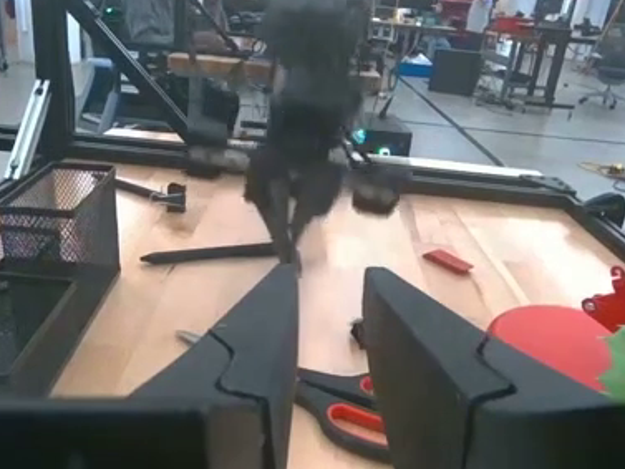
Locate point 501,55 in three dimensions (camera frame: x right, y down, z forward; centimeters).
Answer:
(151.9, -145.2, 432.3)

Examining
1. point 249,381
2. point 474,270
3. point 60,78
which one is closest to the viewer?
point 249,381

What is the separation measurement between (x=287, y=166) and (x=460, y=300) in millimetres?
207

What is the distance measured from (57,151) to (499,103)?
4295 mm

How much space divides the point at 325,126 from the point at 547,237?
37.8 cm

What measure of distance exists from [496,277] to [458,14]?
4019 mm

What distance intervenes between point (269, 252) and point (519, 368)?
0.47m

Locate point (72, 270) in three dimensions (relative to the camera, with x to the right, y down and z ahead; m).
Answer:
(-0.168, 0.025, 0.361)

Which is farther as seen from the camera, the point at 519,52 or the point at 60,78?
the point at 519,52

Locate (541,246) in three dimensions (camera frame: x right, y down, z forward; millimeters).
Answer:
(263, 13, 630)

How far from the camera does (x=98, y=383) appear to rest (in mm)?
338

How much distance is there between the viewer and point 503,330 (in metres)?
0.41

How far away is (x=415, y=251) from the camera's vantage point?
585 mm

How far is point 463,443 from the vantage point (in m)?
0.07

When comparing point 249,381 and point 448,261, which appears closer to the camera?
point 249,381

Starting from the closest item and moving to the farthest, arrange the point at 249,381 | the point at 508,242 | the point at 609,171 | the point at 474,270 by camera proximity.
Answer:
the point at 249,381, the point at 474,270, the point at 508,242, the point at 609,171

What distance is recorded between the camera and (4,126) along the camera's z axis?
30.87 inches

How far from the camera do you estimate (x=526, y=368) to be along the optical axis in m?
0.07

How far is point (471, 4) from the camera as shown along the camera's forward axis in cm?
402.7

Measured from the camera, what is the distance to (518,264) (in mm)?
580

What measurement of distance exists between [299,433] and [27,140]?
1.910ft

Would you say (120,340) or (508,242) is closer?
(120,340)

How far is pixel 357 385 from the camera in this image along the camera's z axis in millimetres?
357
